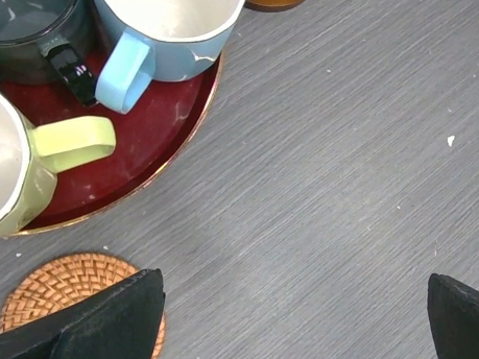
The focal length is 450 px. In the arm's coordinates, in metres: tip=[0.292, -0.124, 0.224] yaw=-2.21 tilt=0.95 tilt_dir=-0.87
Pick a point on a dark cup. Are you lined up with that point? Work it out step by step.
Dark cup: pixel (10, 16)
Spot straight below the gripper: (216, 258)
Error right in the image ~ -0.139 m
Error up in the image ~ 0.166 m
Image right, in the arm's axes = (cos(yaw), sin(yaw)) = (cos(-2.21), sin(-2.21)) = (-0.597, -0.803)
Image up, in the arm's axes = (-sin(yaw), cos(yaw)) = (0.803, -0.597)
Move = error right * image right + error up * image up = -0.139 * (-0.597, -0.803) + 0.166 * (0.803, -0.597) = (0.216, 0.013) m
New position = tip + move = (0.292, -0.124) + (0.216, 0.013) = (0.508, -0.111) m
Distance to move = sqrt(0.216**2 + 0.013**2) = 0.216 m
Lined up (within 0.02 m)? 0.216 >= 0.02, so no
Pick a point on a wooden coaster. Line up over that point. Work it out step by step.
Wooden coaster: pixel (78, 274)
Spot straight below the gripper: (216, 258)
Error right in the image ~ -0.096 m
Error up in the image ~ -0.010 m
Image right, in the arm's axes = (cos(yaw), sin(yaw)) = (cos(-2.21), sin(-2.21)) = (-0.597, -0.803)
Image up, in the arm's axes = (-sin(yaw), cos(yaw)) = (0.803, -0.597)
Move = error right * image right + error up * image up = -0.096 * (-0.597, -0.803) + (-0.010) * (0.803, -0.597) = (0.049, 0.083) m
New position = tip + move = (0.292, -0.124) + (0.049, 0.083) = (0.341, -0.041) m
Distance to move = sqrt(0.049**2 + 0.083**2) = 0.096 m
Lined up already (within 0.02 m)? 0.096 >= 0.02, so no
